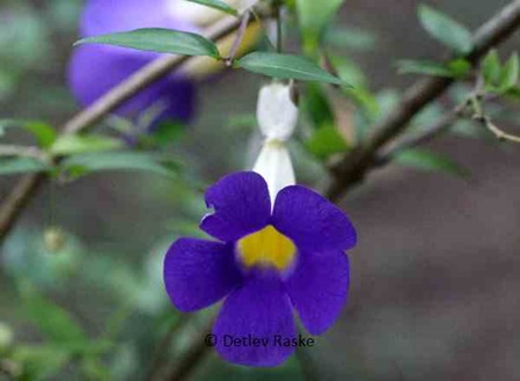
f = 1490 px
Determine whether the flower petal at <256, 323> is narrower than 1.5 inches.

yes

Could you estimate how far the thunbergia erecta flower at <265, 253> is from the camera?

14.2 inches

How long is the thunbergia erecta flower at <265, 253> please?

2.5 inches

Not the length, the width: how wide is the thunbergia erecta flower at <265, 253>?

1.5 inches

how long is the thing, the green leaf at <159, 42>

1.2 inches

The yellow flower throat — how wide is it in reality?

0.6 inches

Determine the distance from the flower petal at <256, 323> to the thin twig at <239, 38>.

2.5 inches

